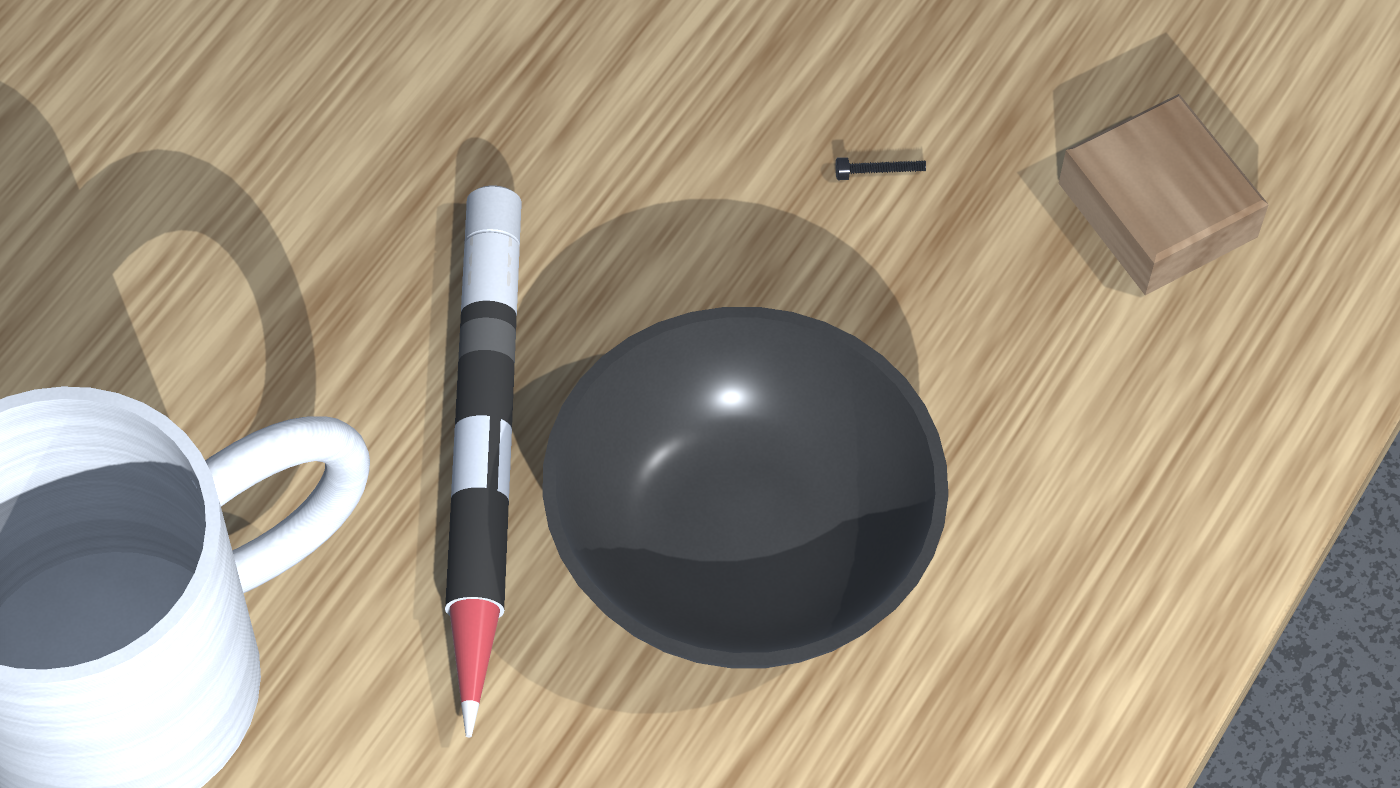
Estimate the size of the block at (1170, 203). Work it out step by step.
Actual size ≈ 4.1 cm
Endpoints: (1112, 127), (1214, 259)
Size in the image = √((1214 − 1112)² + (259 − 127)²) = 167 px
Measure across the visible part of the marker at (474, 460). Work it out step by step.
Actual size ≈ 1.3 cm
Endpoints: (453, 460), (510, 462)
Size in the image = √((510 − 453)² + (462 − 460)²) = 57 px
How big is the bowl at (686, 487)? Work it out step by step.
Actual size ≈ 9.2 cm
Endpoints: (543, 487), (947, 487)
Size in the image = 947 − 543 = 404 px
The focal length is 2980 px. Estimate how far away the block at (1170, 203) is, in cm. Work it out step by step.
Distance = focal length × actual size ÷ size in the image = 2980 × 4.1 ÷ 167 = 73.2 cm
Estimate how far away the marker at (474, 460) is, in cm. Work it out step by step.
Distance = focal length × actual size ÷ size in the image = 2980 × 1.3 ÷ 57 = 68.0 cm
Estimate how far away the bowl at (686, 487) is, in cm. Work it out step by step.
Distance = focal length × actual size ÷ size in the image = 2980 × 9.2 ÷ 404 = 67.9 cm
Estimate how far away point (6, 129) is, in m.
0.76
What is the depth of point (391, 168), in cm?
75.3
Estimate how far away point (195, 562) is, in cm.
68.4
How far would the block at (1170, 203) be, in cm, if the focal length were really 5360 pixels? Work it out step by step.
Distance = focal length × actual size ÷ size in the image = 5360 × 4.1 ÷ 167 = 131.6 cm
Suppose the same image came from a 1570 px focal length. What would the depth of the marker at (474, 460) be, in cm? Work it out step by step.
Distance = focal length × actual size ÷ size in the image = 1570 × 1.3 ÷ 57 = 35.8 cm
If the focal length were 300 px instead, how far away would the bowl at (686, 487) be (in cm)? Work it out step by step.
Distance = focal length × actual size ÷ size in the image = 300 × 9.2 ÷ 404 = 6.8 cm
